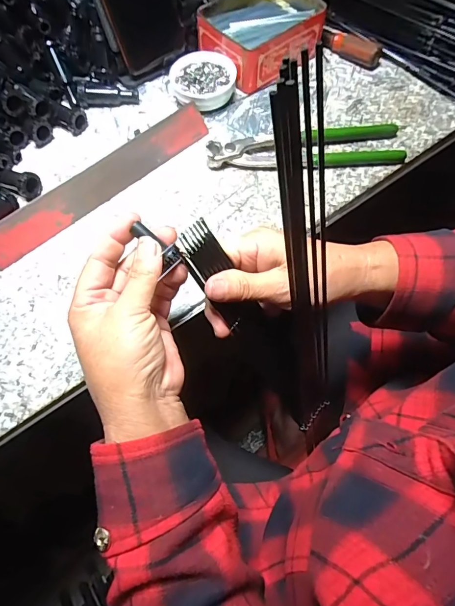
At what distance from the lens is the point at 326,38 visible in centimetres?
50.5

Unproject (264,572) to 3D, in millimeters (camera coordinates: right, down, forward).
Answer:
(33, 244, 333)

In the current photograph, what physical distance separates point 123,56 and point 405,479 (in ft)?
1.630

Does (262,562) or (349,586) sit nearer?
(349,586)

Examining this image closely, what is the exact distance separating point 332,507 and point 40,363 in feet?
0.816

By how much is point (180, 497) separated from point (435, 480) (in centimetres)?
13.9

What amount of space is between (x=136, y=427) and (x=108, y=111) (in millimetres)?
388

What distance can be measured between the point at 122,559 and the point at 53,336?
0.190m

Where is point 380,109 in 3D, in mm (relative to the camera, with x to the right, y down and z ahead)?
(171, -216, 449)

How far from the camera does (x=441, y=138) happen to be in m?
0.428

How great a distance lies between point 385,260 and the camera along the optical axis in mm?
287

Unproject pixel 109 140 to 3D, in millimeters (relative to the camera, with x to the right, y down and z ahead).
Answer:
(-133, -181, 432)

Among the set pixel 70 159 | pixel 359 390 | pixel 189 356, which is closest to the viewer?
pixel 70 159

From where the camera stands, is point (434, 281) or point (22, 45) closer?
point (434, 281)

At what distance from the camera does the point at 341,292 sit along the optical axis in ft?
0.908

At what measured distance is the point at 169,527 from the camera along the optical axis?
0.681 ft

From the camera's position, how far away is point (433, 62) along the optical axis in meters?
0.474

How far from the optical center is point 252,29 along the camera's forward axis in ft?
1.531

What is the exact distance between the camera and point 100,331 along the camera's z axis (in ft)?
0.719

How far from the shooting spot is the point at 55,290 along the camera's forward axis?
34.6cm

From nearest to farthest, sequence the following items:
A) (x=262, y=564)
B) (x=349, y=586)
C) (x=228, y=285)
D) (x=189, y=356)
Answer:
1. (x=349, y=586)
2. (x=228, y=285)
3. (x=262, y=564)
4. (x=189, y=356)

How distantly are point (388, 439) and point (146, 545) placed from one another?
15.8 cm

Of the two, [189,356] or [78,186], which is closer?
[78,186]
